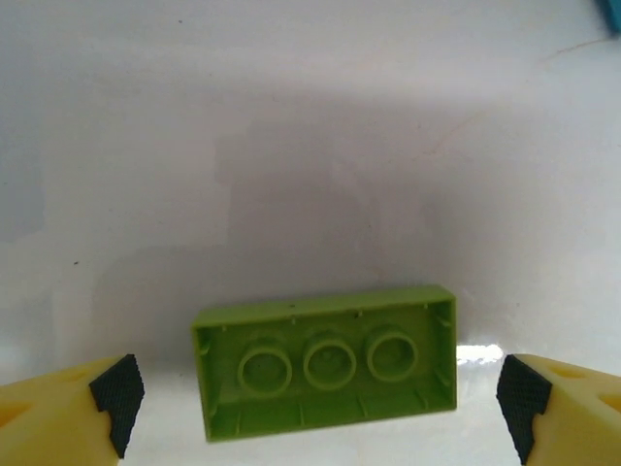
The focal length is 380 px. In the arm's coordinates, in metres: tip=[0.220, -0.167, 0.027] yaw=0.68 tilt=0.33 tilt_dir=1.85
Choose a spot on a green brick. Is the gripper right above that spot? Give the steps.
Green brick: pixel (285, 366)
Spot straight below the gripper: (316, 370)
Offset right in the picture ≈ -0.007 m
Offset up in the picture ≈ 0.002 m
Picture right, in the arm's axes = (cos(yaw), sin(yaw)) = (cos(0.68), sin(0.68)) = (0.778, 0.629)
Picture up, in the arm's axes = (-sin(yaw), cos(yaw)) = (-0.629, 0.778)
Move = offset right × picture right + offset up × picture up = -0.007 × (0.778, 0.629) + 0.002 × (-0.629, 0.778) = (-0.007, -0.003) m
Target = tip + move = (0.220, -0.167) + (-0.007, -0.003) = (0.213, -0.170) m
Length of the move = √((-0.007)² + (-0.003)²) = 0.008 m
Lined up (within 0.02 m)? 0.008 < 0.02, so yes
